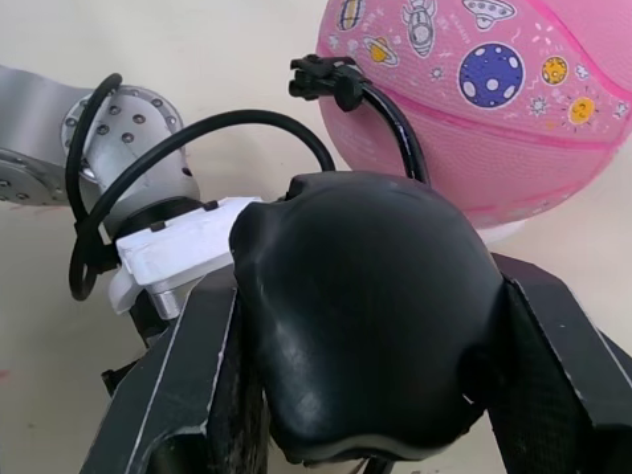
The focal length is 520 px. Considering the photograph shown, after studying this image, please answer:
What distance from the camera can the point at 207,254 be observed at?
198 mm

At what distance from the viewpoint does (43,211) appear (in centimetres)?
32.4

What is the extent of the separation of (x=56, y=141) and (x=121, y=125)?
3.3 centimetres

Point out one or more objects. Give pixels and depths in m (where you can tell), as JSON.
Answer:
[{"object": "black T-handle", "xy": [358, 310], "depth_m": 0.070}, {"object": "needle", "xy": [326, 77]}]

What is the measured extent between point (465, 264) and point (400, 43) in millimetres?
177

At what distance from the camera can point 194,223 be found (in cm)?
21.0

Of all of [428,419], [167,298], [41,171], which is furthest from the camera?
[41,171]

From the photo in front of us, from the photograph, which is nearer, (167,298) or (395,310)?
(395,310)

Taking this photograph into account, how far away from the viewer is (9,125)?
0.237 metres

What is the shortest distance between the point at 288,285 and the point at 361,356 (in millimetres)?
14

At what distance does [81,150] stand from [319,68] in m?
0.114

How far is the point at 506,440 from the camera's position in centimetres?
7.8

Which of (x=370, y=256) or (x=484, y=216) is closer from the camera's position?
(x=370, y=256)

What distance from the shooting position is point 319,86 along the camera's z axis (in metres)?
0.225

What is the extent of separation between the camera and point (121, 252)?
20.4 centimetres

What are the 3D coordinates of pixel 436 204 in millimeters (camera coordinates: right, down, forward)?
(20, -5, 84)

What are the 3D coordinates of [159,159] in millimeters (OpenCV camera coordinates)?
(-66, -33, 217)

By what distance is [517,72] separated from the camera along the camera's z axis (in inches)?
8.58
